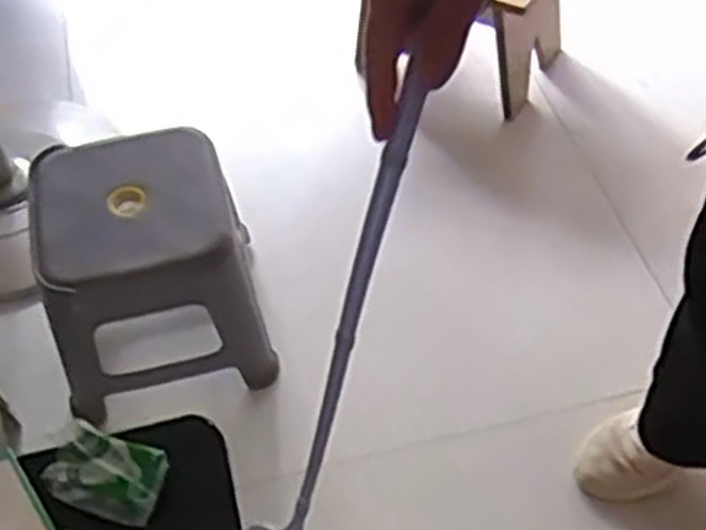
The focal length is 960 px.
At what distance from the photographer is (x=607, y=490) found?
115.1cm

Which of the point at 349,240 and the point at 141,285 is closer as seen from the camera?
the point at 141,285

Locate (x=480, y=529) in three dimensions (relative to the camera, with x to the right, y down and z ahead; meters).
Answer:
(0.146, 0.306, 1.147)

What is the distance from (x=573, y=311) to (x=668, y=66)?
44.4 centimetres

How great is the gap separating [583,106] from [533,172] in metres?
0.142

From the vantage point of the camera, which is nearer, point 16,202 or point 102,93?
point 16,202

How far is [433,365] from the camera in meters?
1.499

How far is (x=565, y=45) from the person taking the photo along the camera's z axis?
1583mm

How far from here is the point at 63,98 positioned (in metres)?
1.835

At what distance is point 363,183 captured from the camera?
69.53 inches

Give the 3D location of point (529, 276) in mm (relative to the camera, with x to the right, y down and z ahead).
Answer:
(279, 17, 1551)

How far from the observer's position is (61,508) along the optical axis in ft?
2.331

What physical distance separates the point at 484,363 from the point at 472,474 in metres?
0.350

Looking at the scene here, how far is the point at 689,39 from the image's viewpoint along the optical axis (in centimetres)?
161.4

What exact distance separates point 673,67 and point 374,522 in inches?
36.52

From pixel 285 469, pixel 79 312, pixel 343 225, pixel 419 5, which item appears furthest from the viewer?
pixel 343 225

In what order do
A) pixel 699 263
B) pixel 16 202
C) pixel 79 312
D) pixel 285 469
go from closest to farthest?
pixel 699 263 → pixel 79 312 → pixel 285 469 → pixel 16 202

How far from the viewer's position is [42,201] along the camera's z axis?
3.639 ft

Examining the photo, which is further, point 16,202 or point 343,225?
point 343,225

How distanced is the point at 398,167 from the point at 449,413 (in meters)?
1.018

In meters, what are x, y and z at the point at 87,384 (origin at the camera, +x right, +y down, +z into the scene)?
(-0.329, 0.148, 1.179)

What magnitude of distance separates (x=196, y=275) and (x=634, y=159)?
2.739 feet

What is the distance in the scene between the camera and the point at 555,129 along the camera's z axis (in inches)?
62.04
